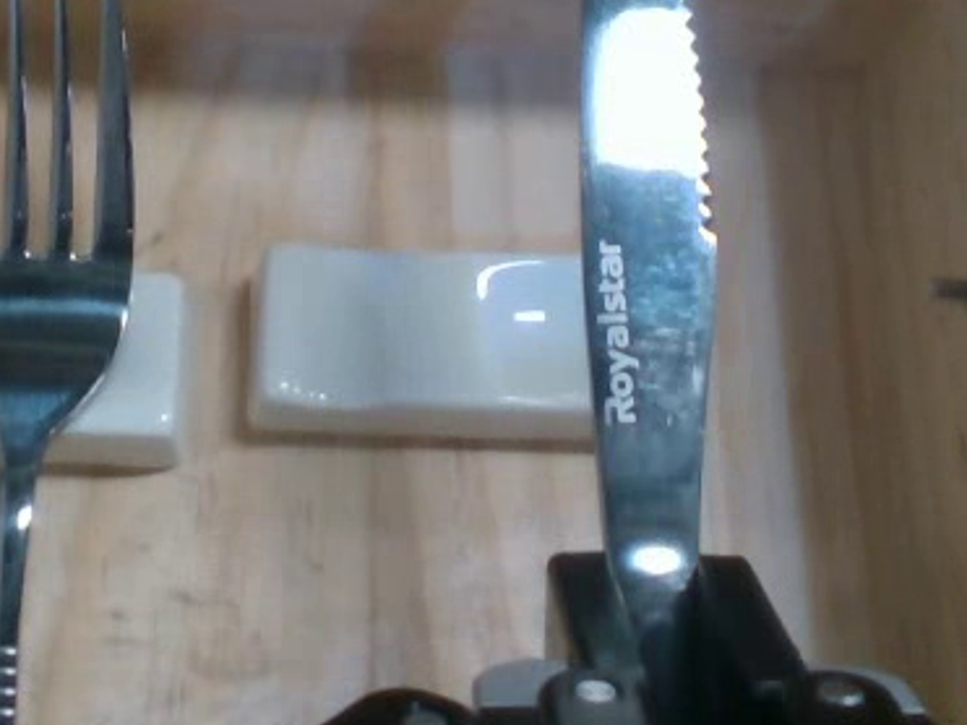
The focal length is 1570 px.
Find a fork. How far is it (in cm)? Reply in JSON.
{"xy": [32, 322], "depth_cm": 26.8}
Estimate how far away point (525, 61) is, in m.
0.321
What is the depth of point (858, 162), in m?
0.317
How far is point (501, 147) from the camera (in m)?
0.315
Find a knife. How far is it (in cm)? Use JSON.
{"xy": [645, 199], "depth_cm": 18.3}
